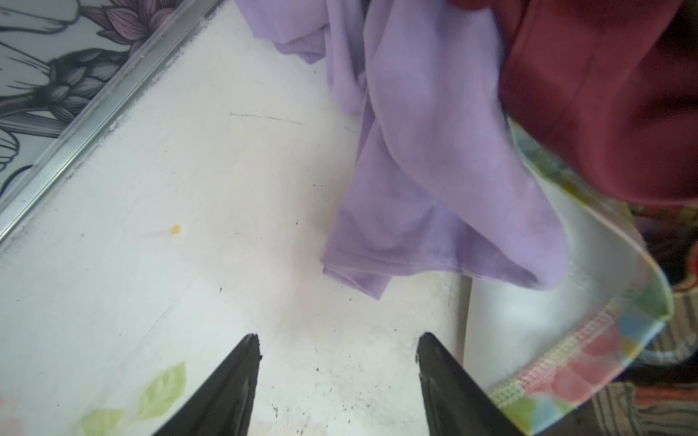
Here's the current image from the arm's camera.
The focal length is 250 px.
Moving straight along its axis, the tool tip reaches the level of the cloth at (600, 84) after 2.3cm.
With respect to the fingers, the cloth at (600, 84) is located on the right.
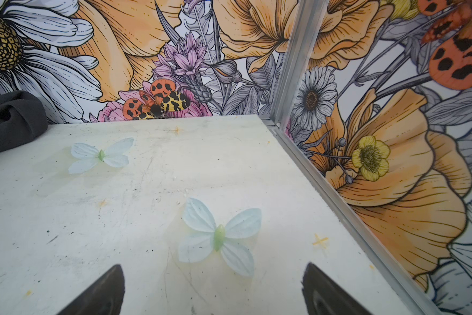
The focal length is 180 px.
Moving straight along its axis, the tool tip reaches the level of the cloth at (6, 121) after 23.9cm.
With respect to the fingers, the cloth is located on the left.
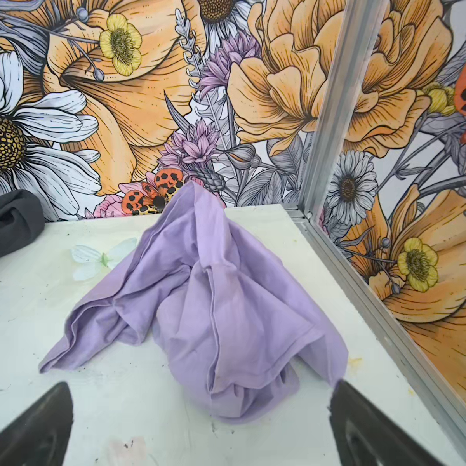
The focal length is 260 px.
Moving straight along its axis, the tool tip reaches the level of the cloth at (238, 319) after 11.6cm.
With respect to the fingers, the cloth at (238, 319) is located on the right.
